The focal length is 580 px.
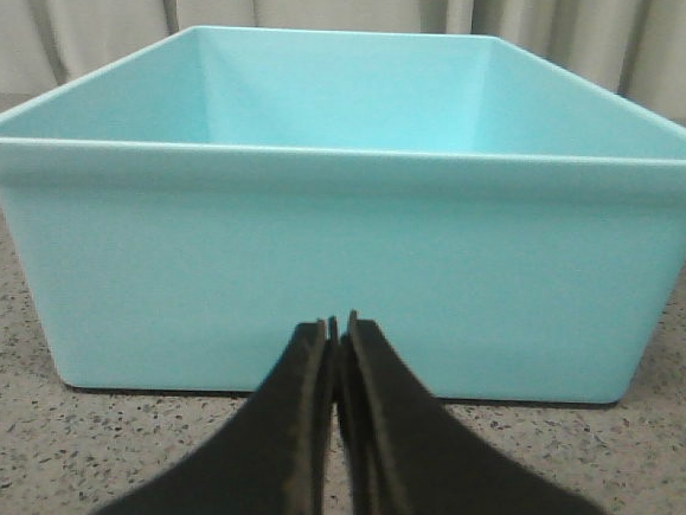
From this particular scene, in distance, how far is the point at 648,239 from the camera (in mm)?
190

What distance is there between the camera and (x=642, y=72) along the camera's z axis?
0.669 meters

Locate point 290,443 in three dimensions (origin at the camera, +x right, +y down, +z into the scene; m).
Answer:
(-0.007, 0.023, 0.074)

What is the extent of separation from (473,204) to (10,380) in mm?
191

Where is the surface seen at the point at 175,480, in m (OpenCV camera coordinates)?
(-0.018, 0.024, 0.065)

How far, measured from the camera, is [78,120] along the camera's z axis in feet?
0.756

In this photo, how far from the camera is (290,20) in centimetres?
62.9

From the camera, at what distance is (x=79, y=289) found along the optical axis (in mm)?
199

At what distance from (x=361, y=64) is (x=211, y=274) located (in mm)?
311

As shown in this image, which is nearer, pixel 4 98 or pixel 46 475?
pixel 46 475

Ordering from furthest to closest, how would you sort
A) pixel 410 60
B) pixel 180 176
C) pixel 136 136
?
pixel 410 60 → pixel 136 136 → pixel 180 176

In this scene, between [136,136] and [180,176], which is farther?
[136,136]

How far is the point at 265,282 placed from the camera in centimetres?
19.8

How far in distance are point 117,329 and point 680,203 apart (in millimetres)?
192

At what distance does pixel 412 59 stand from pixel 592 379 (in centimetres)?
31.1

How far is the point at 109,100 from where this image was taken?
0.861ft

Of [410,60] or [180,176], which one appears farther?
[410,60]

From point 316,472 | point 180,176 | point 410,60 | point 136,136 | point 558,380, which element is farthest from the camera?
point 410,60

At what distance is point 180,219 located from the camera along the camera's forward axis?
0.185 meters

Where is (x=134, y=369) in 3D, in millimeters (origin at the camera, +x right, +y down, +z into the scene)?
(-78, 42, 220)

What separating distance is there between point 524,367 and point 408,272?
6.2 centimetres

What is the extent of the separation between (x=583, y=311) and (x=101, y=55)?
2.012 feet

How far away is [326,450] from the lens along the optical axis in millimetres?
112
